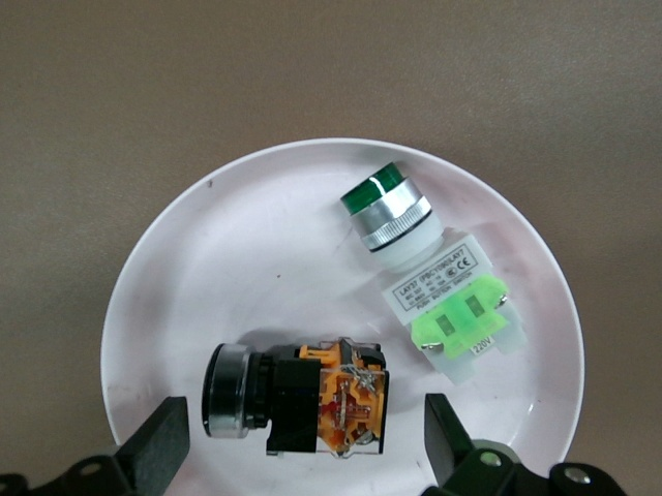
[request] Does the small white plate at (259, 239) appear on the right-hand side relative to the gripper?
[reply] no
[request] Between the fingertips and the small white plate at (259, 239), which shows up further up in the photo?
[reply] the small white plate at (259, 239)
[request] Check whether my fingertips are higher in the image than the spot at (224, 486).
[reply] yes
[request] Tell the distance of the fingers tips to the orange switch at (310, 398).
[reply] 0.9 inches
